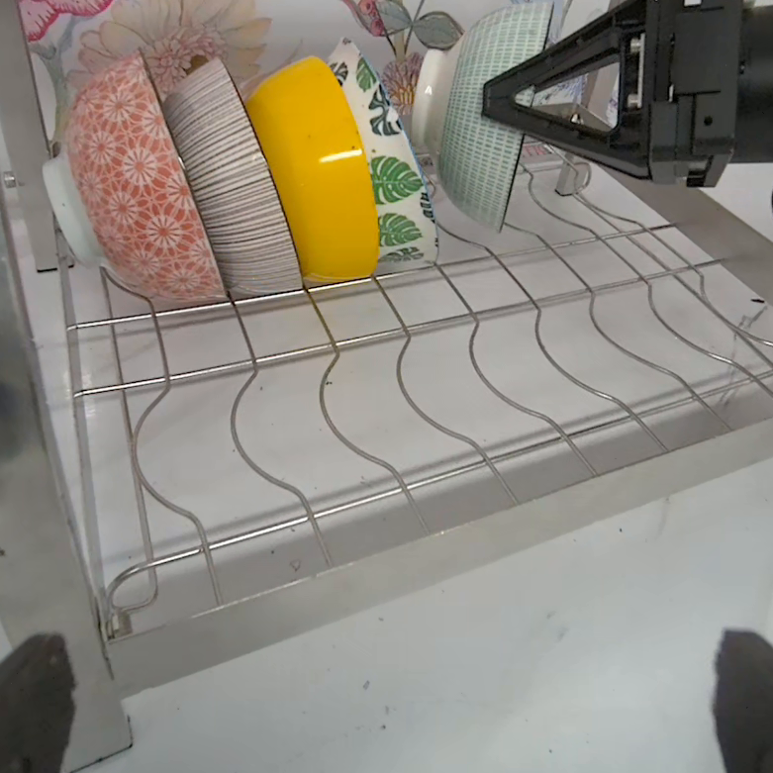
width of the pink patterned bowl located at (x=123, y=161)? About 4.5 cm
For my lab report, what is the width of the yellow bowl located at (x=301, y=117)? About 4.2 cm
how far away is the pink patterned bowl located at (x=123, y=161) from the yellow bowl located at (x=301, y=117) About 7.9 cm
